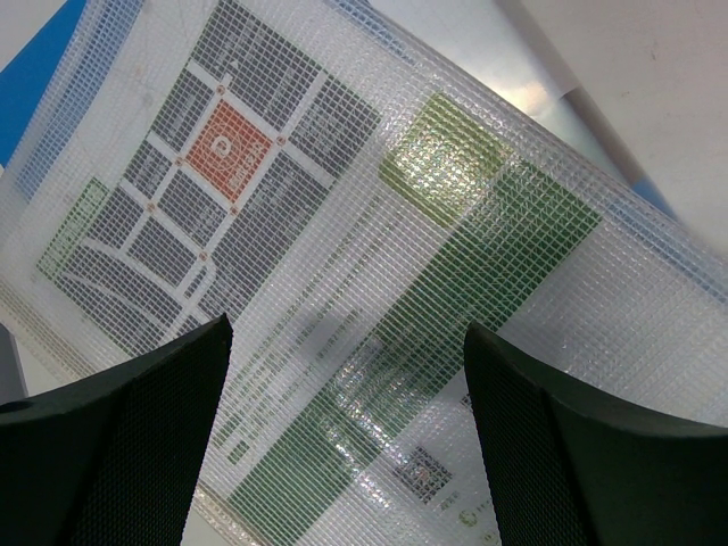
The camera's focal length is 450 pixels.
Comparing how far the spot at (528,226) and the spot at (81,394) are from the camera, the nearer is the spot at (81,394).
The distance from the camera to the spot at (332,52) is 18 cm.
The difference in camera distance, the spot at (261,484) minus the spot at (677,366), is 5 cm.
